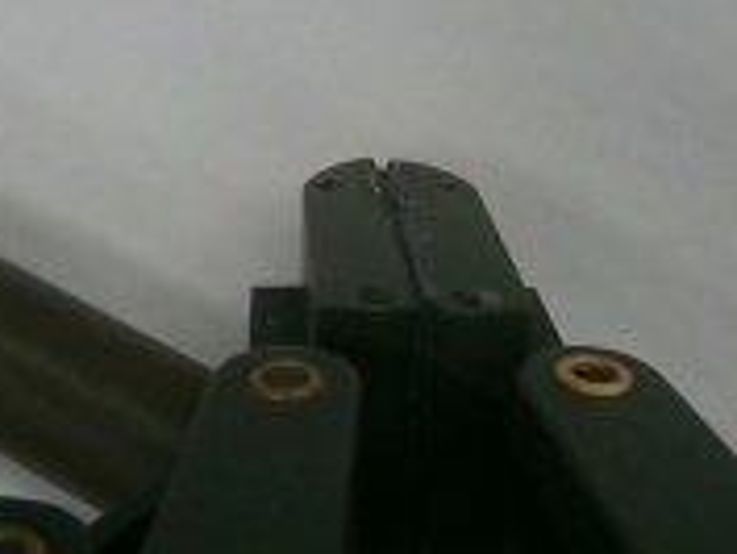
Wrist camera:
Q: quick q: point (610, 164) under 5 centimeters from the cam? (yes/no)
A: No.
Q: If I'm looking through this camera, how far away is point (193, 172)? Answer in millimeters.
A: 113
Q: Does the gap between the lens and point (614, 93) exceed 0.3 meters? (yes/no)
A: No.
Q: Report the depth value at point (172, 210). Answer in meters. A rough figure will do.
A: 0.11
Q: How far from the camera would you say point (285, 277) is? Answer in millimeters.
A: 107
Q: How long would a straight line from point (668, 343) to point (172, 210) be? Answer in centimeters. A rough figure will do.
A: 6
